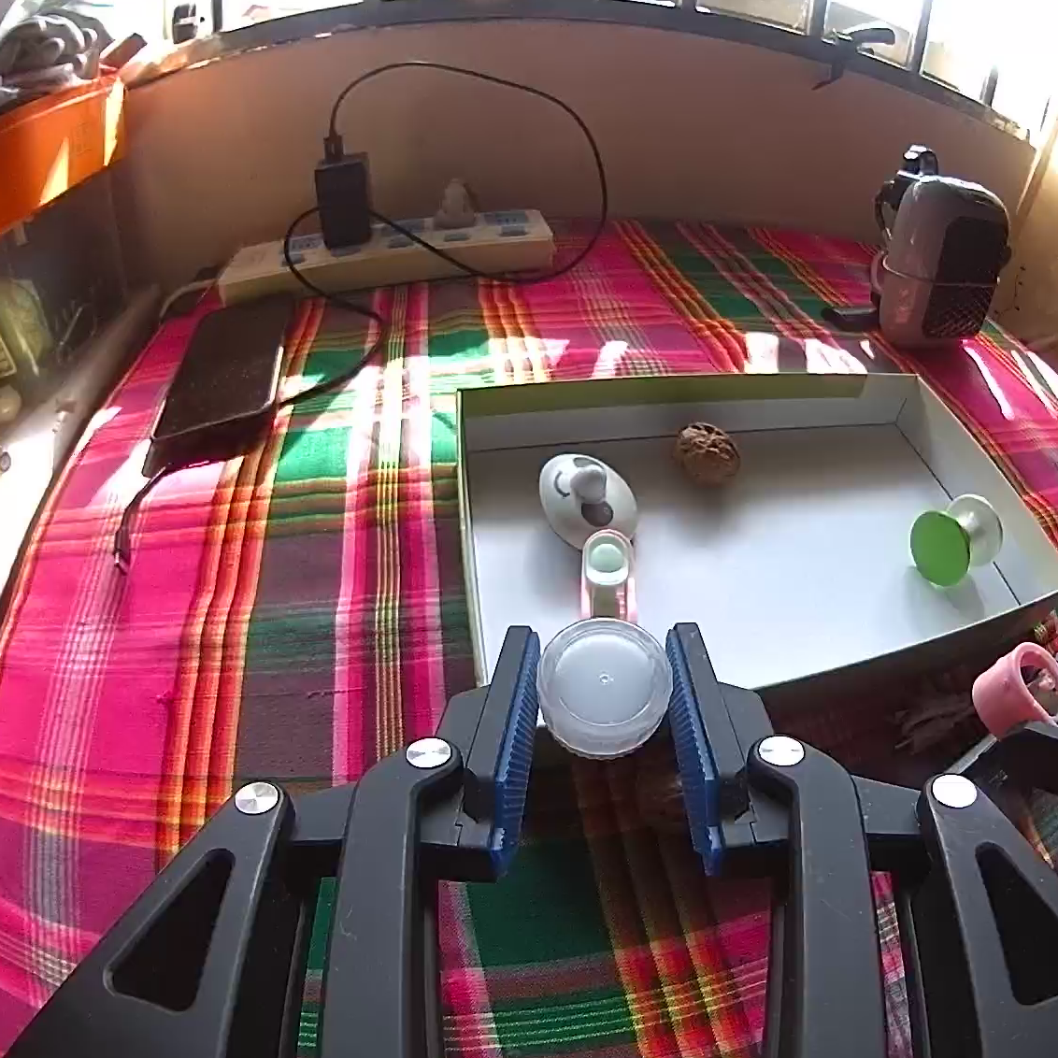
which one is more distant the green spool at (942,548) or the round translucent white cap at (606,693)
The green spool is further away.
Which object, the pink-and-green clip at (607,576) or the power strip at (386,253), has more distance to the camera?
The farther one is the power strip.
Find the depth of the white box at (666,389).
About 25.1 cm from the camera.
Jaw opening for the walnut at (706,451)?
Something like 3.0 cm.
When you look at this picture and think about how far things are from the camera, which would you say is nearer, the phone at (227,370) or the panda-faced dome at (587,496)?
The panda-faced dome is closer.
